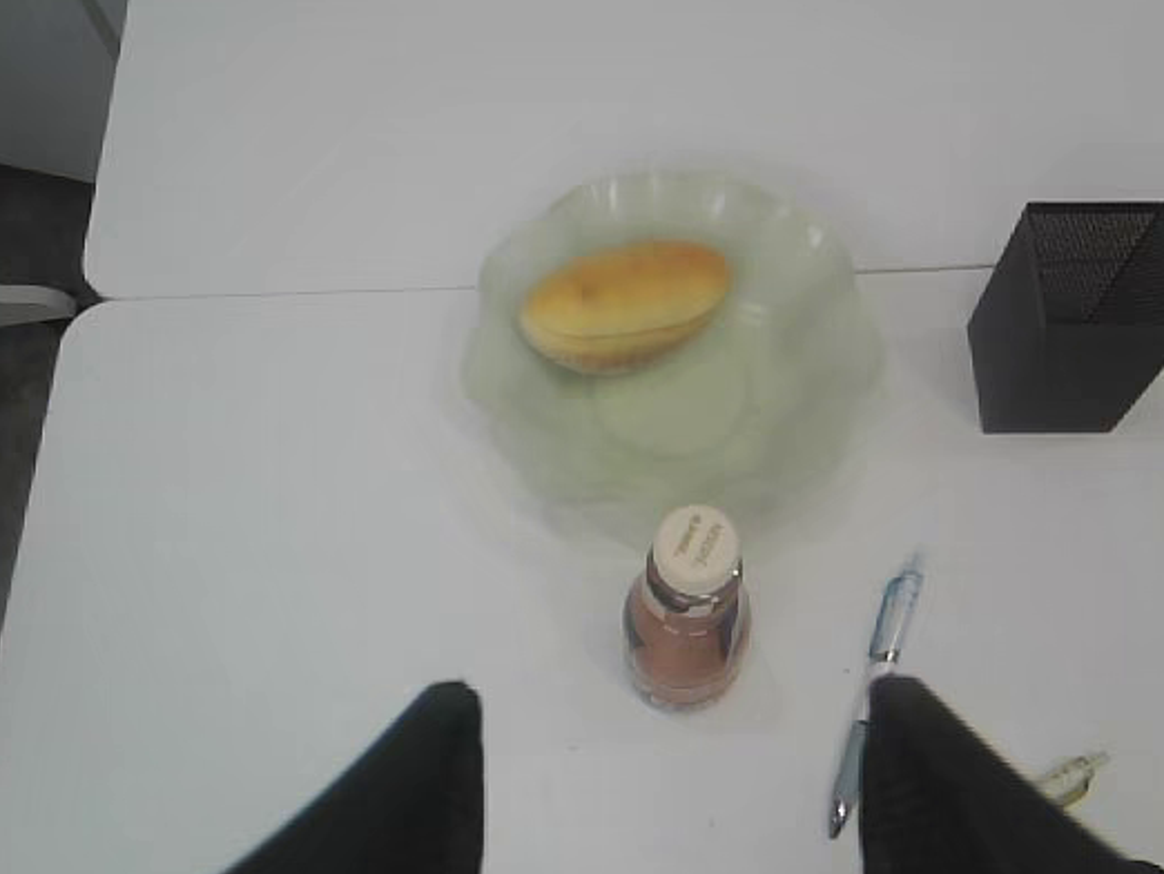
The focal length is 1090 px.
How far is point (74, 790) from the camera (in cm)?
52.5
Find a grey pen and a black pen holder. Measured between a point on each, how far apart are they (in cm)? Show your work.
Grey pen: pixel (904, 589), depth ~ 55.8 cm
Black pen holder: pixel (1071, 333), depth ~ 51.2 cm
Offset in the image plane ~ 14.1 cm
Depth offset = 55.8 - 51.2 = 4.6 cm
Distance = sqrt(offset in the image plane**2 + depth offset**2) = sqrt(14.1**2 + 4.6**2) = 14.8 cm
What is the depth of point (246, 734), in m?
0.536
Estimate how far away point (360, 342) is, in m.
0.628
